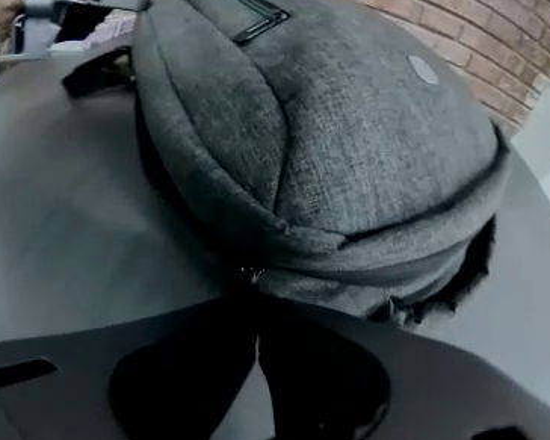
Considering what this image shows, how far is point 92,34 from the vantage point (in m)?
0.33

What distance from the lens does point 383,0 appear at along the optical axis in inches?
13.96

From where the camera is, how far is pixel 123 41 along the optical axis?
1.239 ft

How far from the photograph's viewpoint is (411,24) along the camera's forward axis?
1.249ft
